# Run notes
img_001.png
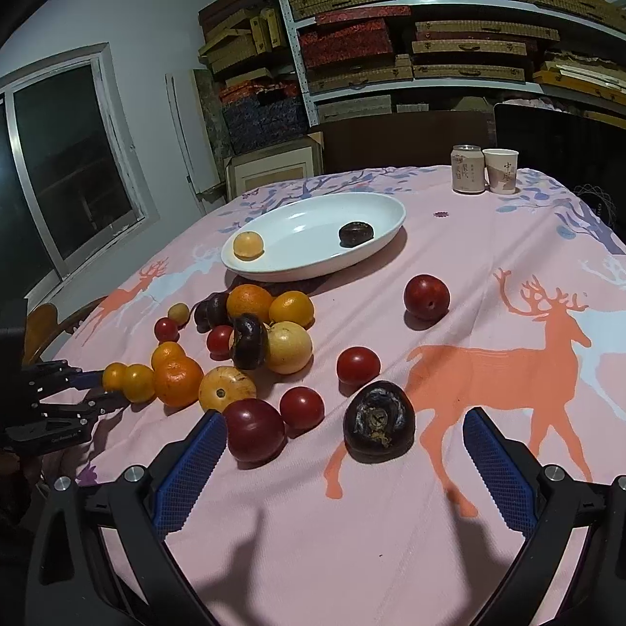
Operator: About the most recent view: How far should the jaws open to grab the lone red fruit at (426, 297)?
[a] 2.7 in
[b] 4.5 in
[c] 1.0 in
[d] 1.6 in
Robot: [d]
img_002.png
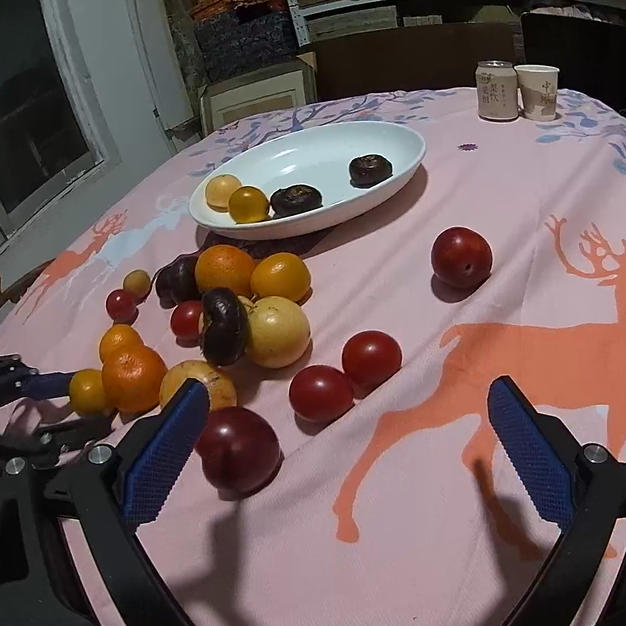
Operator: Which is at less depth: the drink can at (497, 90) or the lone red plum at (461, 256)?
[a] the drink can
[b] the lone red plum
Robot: [b]
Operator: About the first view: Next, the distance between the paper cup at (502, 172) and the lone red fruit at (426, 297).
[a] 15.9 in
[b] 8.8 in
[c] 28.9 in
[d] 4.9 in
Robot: [a]
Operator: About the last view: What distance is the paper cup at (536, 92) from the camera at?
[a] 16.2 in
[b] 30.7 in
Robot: [a]
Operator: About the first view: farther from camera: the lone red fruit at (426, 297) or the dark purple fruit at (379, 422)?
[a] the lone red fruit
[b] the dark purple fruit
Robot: [a]
